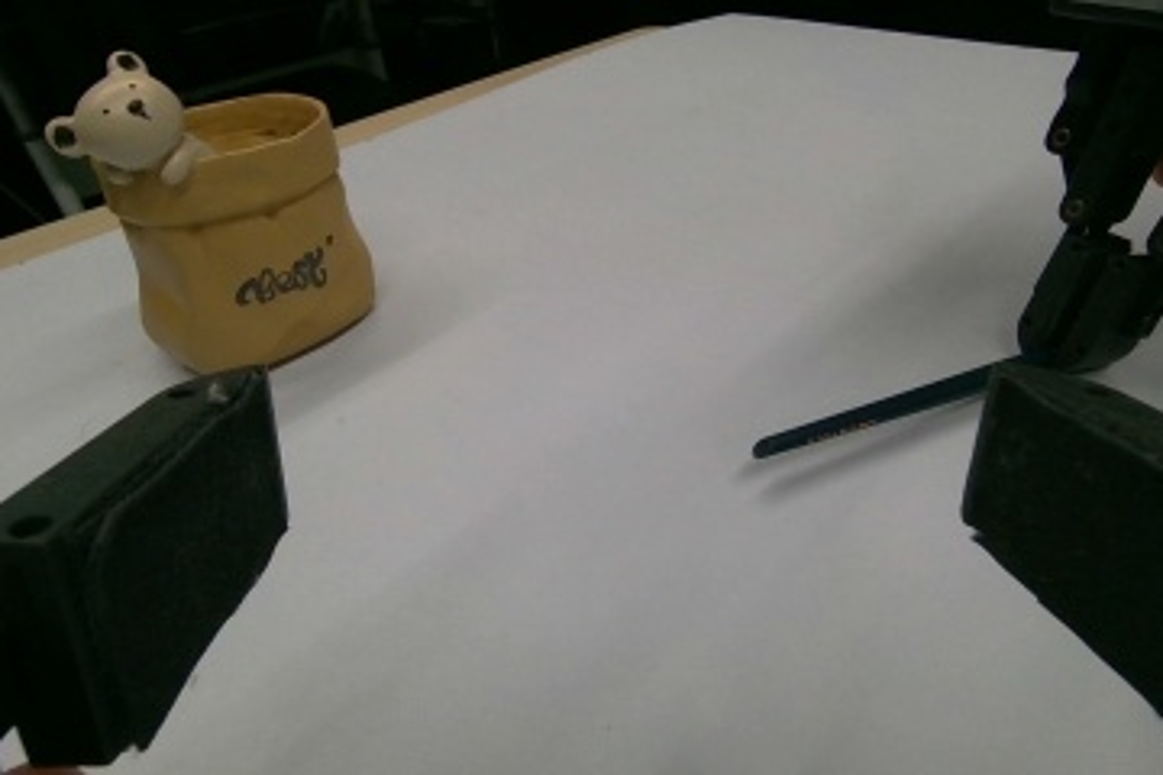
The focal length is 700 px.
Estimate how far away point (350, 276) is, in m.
0.264
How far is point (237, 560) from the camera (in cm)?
8.0
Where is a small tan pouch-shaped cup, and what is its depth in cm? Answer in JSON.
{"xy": [243, 240], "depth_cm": 22.8}
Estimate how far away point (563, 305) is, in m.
0.278
